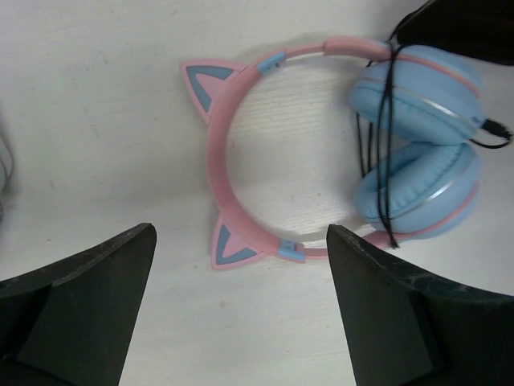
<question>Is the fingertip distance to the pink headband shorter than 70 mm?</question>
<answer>No</answer>
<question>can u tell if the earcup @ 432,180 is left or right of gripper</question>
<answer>The earcup @ 432,180 lies to the gripper's right.</answer>
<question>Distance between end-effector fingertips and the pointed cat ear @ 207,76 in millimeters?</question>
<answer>The pointed cat ear @ 207,76 is located 144 mm from the end effector's fingertips.</answer>
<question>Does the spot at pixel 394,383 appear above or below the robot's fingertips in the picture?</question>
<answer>The spot at pixel 394,383 appears below the robot's fingertips in the picture.</answer>
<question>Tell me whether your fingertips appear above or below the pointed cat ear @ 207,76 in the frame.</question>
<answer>In the frame, the fingertips are below the pointed cat ear @ 207,76.</answer>
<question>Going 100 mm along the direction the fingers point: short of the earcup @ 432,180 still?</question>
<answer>No</answer>
